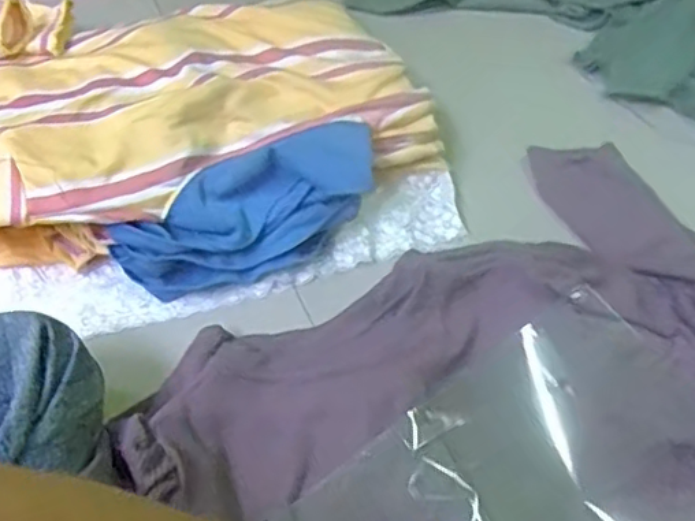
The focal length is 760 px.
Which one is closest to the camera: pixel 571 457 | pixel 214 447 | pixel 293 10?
pixel 214 447

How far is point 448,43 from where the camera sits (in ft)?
2.716

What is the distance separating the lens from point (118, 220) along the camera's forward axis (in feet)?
1.884

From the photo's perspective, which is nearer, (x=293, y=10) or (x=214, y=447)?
(x=214, y=447)

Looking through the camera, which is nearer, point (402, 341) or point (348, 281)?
point (402, 341)

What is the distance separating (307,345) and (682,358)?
0.930 ft

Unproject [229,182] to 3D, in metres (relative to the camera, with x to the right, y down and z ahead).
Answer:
(-0.097, -0.064, 0.612)

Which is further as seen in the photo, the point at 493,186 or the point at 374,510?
the point at 493,186

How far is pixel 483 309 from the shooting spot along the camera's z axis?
2.069ft

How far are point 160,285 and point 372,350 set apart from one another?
0.587 ft

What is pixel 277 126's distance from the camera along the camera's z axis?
0.643m

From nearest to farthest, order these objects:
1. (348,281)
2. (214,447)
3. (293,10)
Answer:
(214,447), (348,281), (293,10)

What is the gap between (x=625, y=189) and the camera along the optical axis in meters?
0.765

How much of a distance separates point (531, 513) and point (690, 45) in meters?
0.557

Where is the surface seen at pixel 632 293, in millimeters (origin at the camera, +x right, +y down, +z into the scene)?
(227, 25, 663)

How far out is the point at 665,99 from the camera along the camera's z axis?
0.851 meters

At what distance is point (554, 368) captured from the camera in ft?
2.005

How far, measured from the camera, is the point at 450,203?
2.369 ft

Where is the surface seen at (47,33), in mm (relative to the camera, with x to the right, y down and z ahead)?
(-290, -220, 691)

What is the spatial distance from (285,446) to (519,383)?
183 millimetres

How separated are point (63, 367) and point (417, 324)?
0.280 metres

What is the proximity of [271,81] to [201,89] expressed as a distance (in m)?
0.065

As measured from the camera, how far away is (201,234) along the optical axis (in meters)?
0.602
